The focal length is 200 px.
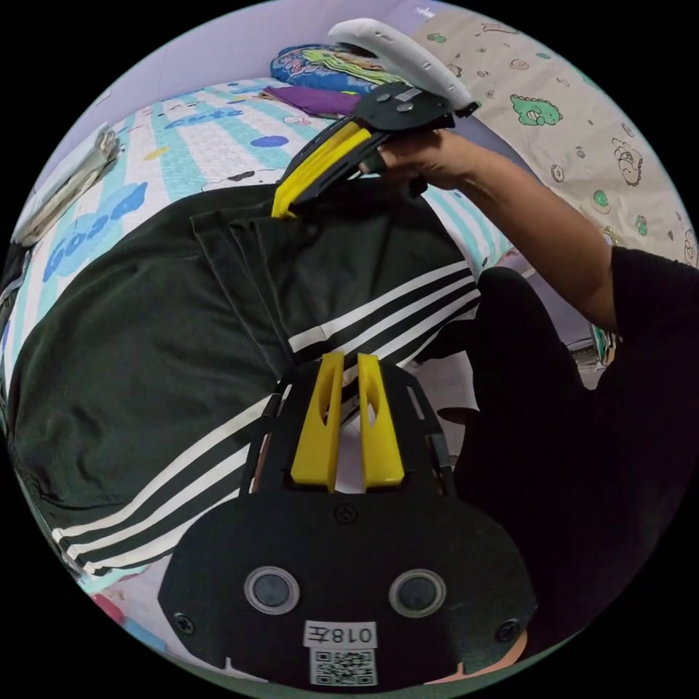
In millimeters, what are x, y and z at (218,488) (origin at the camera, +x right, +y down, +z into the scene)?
(-142, 143, 163)

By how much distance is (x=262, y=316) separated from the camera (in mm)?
241

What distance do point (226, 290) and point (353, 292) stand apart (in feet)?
0.595

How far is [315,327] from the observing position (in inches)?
10.71

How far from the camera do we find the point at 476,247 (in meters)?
0.558

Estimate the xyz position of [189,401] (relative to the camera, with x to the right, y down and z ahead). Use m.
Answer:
(-0.181, 0.051, 0.183)

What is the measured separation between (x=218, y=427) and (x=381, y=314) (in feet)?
0.899

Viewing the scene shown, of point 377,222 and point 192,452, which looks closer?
point 192,452

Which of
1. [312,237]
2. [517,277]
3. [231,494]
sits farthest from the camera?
[517,277]

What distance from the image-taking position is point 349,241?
32.0cm

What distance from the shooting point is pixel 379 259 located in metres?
0.336

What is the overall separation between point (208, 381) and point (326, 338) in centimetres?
15.9

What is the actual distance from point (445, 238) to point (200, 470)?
2.076 ft

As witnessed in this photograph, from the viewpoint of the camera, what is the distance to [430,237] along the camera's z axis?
0.405 meters

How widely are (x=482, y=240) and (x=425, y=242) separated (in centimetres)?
42.1

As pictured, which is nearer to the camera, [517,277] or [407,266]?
[407,266]

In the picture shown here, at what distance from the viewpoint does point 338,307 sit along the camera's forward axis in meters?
0.292

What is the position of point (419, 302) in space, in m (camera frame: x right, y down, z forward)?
(0.122, -0.095, 0.352)

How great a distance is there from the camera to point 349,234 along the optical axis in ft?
1.060

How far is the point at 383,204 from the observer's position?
36.9cm

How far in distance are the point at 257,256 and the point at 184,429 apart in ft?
0.794

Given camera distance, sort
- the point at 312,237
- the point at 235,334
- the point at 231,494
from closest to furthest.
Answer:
the point at 231,494, the point at 235,334, the point at 312,237

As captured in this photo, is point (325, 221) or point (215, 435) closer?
point (215, 435)
